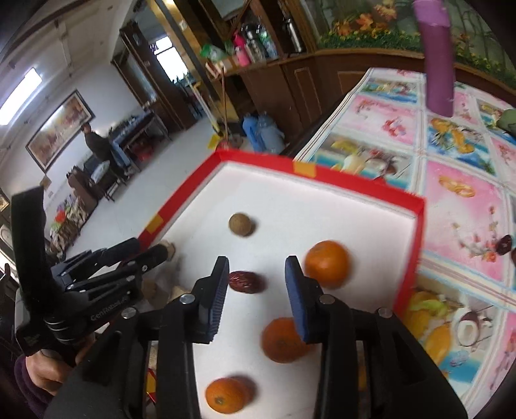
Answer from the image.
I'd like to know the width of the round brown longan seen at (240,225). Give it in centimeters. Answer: 2.2 centimeters, roughly.
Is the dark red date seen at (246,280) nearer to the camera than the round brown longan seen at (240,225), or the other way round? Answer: Should be the dark red date.
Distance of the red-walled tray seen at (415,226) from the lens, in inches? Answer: Roughly 5.1 inches.
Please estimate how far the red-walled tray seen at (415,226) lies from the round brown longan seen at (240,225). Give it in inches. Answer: Somewhere around 6.3 inches.
